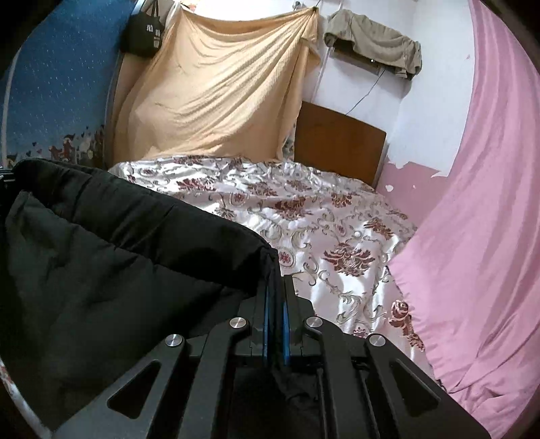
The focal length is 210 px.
Q: whether the spot at 300,103 is farther from the viewer than the spot at 183,114
Return a boolean.
A: True
Q: What's the depth to the spot at 373,183, in m?
A: 1.52
Q: Where along the depth axis is the spot at 350,395, counting from the camera, in m?
A: 0.04
Q: How far off is the spot at 262,151 from whoever took this picture, in m?
A: 1.36
Q: From this vantage point, how far off is the spot at 315,80, in m?
A: 1.29
Q: What is the distance between the spot at 315,80 and the spot at 300,103, measured point to point, in m?
A: 0.28
